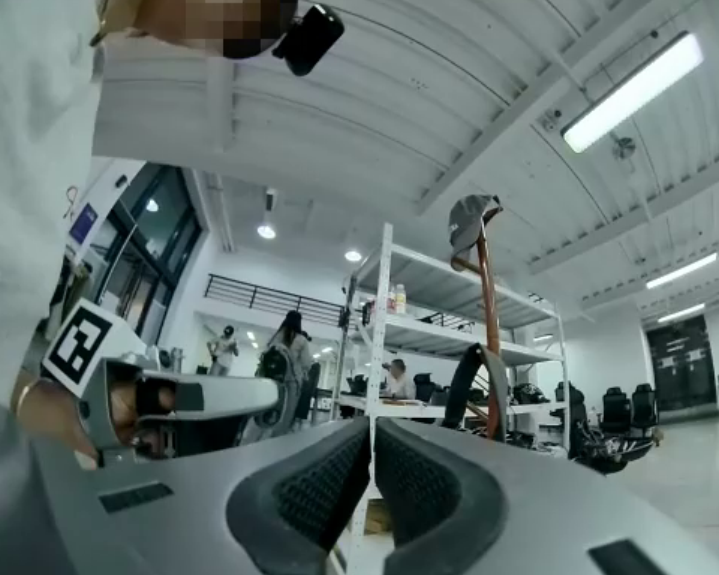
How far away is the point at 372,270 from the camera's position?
4.920 ft

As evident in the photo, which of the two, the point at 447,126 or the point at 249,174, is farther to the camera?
the point at 249,174

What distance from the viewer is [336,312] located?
6.31 meters

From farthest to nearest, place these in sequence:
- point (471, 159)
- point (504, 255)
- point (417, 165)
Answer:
point (504, 255)
point (417, 165)
point (471, 159)

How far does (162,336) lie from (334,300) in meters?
4.57

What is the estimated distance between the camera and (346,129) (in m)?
1.62

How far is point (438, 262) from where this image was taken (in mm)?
1319

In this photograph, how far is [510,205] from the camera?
2.00 m

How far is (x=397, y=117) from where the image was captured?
1.49 metres

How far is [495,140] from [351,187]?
124.7cm

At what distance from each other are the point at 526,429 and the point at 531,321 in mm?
1175

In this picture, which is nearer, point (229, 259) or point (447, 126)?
point (447, 126)

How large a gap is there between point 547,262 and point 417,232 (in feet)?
6.32

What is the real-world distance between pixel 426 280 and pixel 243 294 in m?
6.05

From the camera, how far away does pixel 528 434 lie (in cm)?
145.8

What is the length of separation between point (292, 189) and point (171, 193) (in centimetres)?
448.8

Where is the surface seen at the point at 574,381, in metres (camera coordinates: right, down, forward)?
(4.929, 2.089, 3.681)

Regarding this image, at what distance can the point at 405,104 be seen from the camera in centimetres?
138.3

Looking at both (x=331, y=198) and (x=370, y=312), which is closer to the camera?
(x=370, y=312)

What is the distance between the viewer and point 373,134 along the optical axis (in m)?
1.63

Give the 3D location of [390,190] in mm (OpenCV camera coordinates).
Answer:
(297, -961, 2148)

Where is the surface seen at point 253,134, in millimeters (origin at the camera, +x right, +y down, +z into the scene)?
(-919, -1336, 1682)

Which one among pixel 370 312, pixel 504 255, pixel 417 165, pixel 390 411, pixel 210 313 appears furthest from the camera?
pixel 210 313
